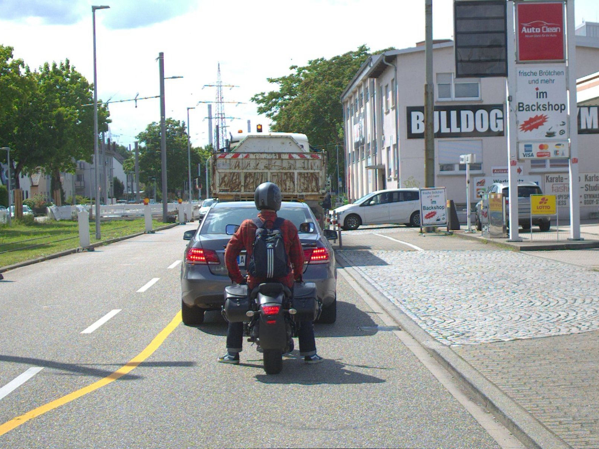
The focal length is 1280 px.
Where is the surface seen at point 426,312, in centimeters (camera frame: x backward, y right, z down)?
(-1651, 163, 113)

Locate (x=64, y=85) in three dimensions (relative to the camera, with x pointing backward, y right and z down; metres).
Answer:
(-79.25, -14.49, -8.49)

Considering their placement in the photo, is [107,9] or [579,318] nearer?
[579,318]

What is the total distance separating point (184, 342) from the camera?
13.6m

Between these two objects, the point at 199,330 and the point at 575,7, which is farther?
the point at 575,7

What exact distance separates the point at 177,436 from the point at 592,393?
125 inches

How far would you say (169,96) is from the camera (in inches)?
3012

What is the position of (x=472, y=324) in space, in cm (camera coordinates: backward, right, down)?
(-1479, 200, 115)

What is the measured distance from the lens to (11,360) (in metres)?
12.5

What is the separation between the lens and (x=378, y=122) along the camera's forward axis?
74410 mm

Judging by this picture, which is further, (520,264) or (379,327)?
(520,264)

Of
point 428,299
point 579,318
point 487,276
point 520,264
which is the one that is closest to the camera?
point 579,318

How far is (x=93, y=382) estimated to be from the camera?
10768 millimetres

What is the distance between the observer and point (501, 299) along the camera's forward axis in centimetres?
1766

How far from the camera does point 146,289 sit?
21.3 meters

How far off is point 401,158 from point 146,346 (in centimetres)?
4962

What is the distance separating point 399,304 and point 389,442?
387 inches

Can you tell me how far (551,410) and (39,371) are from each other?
4838 mm

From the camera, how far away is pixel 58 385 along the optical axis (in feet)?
34.8

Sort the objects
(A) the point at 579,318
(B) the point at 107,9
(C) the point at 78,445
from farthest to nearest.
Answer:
(B) the point at 107,9 > (A) the point at 579,318 > (C) the point at 78,445

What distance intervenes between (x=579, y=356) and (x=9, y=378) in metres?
5.03

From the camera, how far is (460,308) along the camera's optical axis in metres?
16.8

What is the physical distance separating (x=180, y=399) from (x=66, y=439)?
1.78m
